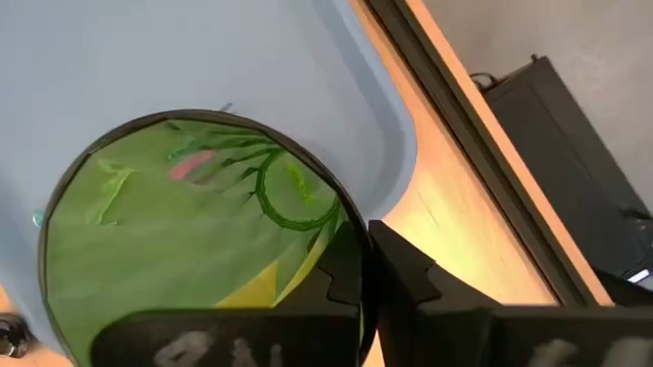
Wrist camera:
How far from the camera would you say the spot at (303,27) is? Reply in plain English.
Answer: About 0.267 m.
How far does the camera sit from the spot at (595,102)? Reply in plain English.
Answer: It's about 0.856 m away.
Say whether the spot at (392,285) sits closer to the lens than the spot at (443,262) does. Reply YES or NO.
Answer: YES
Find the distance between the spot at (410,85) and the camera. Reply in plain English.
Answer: Estimated at 0.266 m.
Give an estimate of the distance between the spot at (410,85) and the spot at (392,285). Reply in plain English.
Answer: Approximately 0.230 m.
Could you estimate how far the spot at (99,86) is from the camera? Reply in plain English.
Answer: Roughly 0.277 m from the viewpoint.
